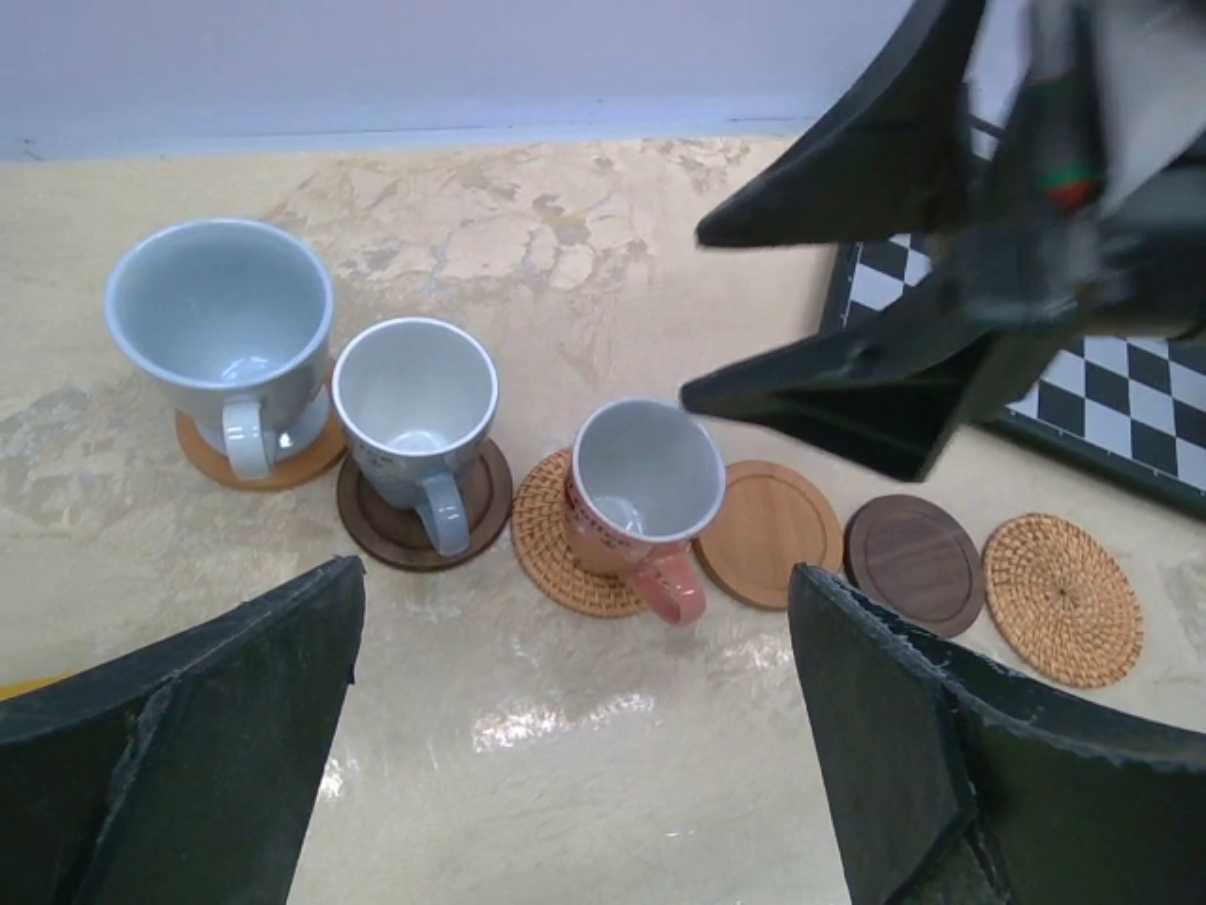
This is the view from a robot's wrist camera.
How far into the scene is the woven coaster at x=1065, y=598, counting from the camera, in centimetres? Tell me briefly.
44.1 cm from the camera.

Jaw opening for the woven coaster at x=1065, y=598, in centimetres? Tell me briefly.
Just about 10.9 cm.

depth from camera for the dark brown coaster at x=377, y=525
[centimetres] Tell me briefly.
Roughly 36.9 cm from the viewpoint.

